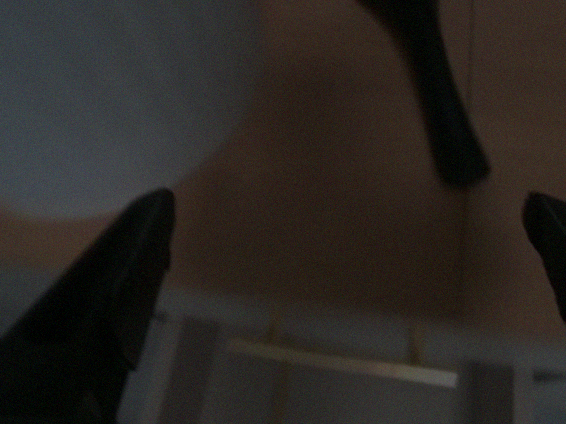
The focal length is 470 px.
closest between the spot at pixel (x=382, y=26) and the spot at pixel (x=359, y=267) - The spot at pixel (x=359, y=267)
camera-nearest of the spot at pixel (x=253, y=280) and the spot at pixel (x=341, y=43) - The spot at pixel (x=253, y=280)
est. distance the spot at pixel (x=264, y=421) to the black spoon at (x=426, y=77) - 45.3cm
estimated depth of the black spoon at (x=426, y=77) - 20.7cm
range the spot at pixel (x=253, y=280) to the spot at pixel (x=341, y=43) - 12.7cm
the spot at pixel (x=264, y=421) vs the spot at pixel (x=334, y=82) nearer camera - The spot at pixel (x=334, y=82)
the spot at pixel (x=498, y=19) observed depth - 23.7cm
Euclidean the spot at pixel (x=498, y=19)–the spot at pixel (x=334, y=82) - 9.8cm
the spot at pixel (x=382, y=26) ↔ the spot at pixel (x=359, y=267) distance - 12.6cm
